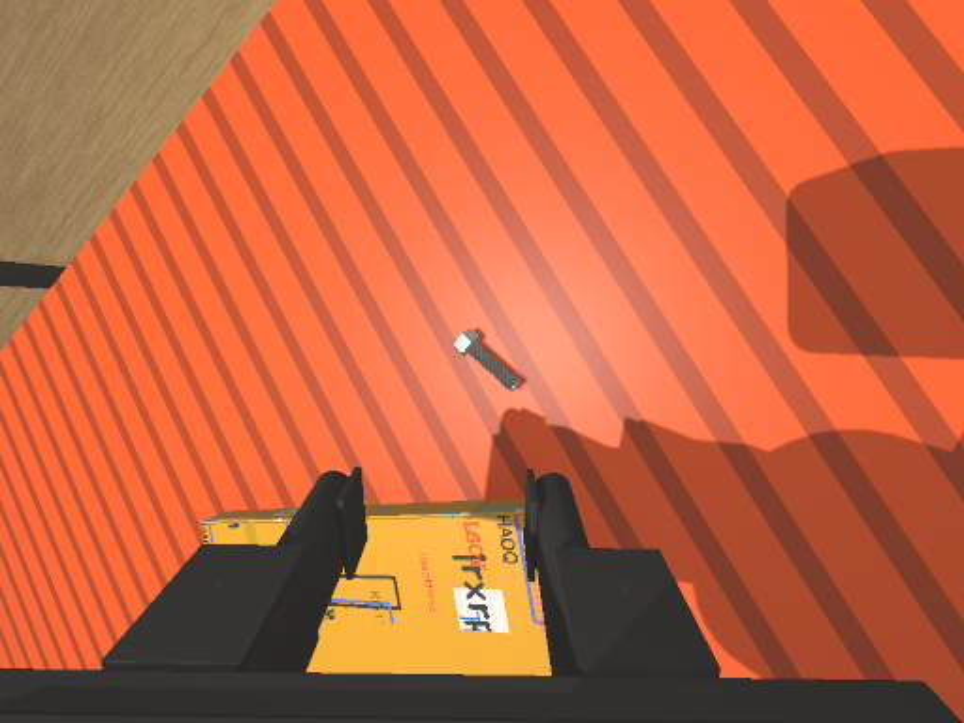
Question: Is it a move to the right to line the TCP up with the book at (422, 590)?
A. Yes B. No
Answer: B

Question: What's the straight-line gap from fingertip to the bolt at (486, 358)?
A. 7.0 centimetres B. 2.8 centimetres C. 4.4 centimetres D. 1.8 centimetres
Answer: A

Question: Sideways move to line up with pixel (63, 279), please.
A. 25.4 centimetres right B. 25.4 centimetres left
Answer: B

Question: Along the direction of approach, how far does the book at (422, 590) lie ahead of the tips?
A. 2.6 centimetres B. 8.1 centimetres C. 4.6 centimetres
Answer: C

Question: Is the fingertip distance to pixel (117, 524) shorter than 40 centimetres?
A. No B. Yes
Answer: B

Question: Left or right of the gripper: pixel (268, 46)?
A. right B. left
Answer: B

